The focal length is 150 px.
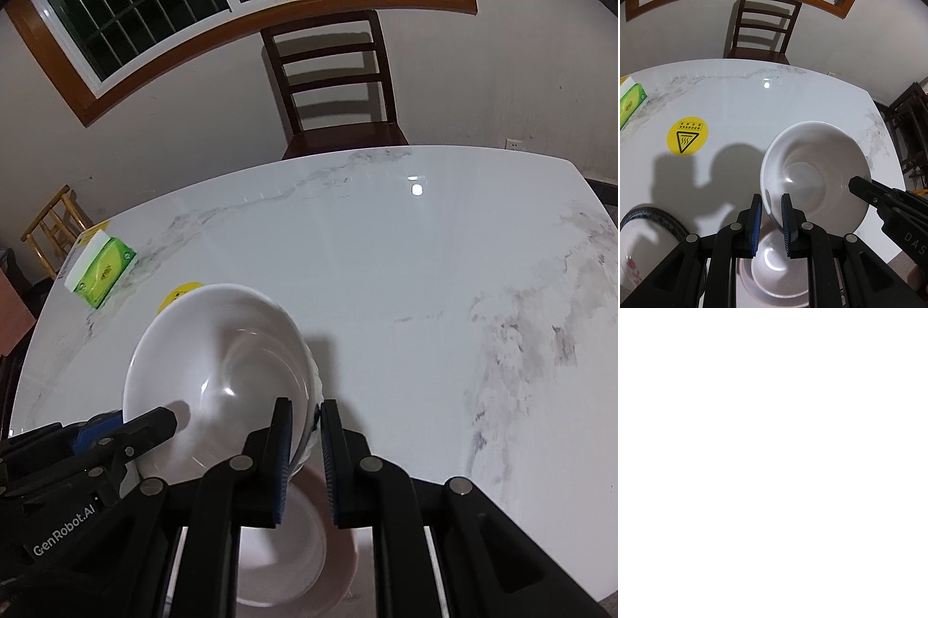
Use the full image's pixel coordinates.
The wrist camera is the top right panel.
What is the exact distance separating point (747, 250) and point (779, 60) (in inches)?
36.32

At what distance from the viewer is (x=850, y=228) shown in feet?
0.397

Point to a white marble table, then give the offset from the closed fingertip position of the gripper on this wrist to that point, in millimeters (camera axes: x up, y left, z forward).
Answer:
[749,106], offset (155, 56, 208)

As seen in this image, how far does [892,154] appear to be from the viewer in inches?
16.58

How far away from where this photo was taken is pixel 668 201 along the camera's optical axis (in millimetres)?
205

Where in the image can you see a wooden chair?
(758,31)

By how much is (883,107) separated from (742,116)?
2128 millimetres

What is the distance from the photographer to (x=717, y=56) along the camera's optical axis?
83.8 cm

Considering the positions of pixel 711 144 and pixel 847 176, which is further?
pixel 711 144

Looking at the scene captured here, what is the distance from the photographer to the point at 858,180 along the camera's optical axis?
12.5 centimetres

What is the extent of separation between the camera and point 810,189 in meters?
0.165

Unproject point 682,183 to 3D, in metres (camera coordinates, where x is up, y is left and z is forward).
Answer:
(-0.053, 0.168, 0.228)

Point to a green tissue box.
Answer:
(625, 104)

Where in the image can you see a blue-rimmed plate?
[647,239]

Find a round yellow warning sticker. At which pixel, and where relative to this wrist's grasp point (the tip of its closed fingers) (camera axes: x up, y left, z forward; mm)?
[687, 136], offset (80, 180, 139)

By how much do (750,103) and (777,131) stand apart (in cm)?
10.3

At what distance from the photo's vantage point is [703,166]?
0.825ft

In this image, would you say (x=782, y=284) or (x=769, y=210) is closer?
(x=769, y=210)

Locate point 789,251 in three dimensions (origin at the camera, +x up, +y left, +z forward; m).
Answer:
(-0.050, -0.008, 0.063)

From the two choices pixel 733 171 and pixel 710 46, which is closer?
pixel 733 171

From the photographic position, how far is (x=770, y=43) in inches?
32.67

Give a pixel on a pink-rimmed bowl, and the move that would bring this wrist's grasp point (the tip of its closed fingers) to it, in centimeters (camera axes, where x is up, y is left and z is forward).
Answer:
(775,272), offset (-16.0, -0.6, 5.8)

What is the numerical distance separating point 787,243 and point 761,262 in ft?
0.577
